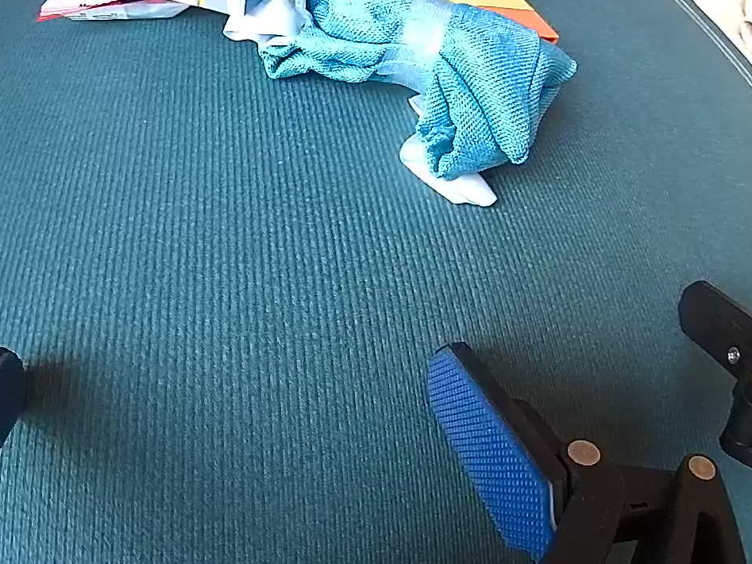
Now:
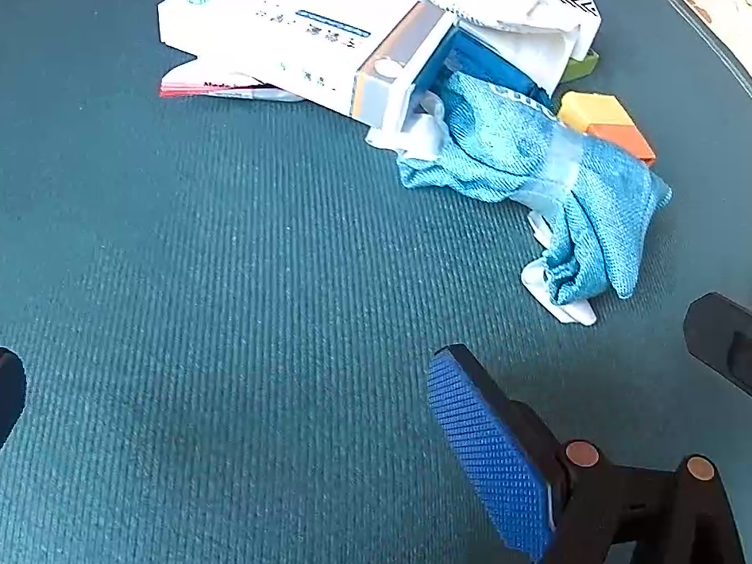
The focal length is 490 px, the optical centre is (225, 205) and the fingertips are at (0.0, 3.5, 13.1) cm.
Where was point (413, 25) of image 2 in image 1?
out of view
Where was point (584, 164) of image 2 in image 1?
[451, 24]
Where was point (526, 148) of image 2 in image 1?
[382, 14]
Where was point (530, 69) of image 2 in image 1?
out of view
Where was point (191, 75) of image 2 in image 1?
out of view
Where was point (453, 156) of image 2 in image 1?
[310, 36]
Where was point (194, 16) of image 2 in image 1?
out of view
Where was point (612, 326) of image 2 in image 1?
[519, 210]
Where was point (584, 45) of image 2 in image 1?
out of view
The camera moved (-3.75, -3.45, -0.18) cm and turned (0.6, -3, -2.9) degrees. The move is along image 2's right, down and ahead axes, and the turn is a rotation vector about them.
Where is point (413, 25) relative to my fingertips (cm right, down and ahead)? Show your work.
Same point in image 1: out of view, so can't triangulate
Depth ~ 15.3 cm
Right of the camera ~ 6.5 cm
Down from the camera ~ -6.2 cm
From the fingertips = (right, down, depth) - fingertips = (6.5, -6.2, 15.3) - (0.0, 3.5, 13.1) = (6.5, -9.7, 2.2) cm
Would the fingertips close on that exact spot? no
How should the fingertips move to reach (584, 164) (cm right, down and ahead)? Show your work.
Same point in image 1: (451, 24)
Lens distortion: too large to triangulate
Depth ~ 12.2 cm
Right of the camera ~ 11.2 cm
Down from the camera ~ -1.3 cm
From the fingertips = (right, down, depth) - fingertips = (11.2, -1.3, 12.2) - (0.0, 3.5, 13.1) = (11.2, -4.8, -0.9) cm
Would the fingertips close on that exact spot? no
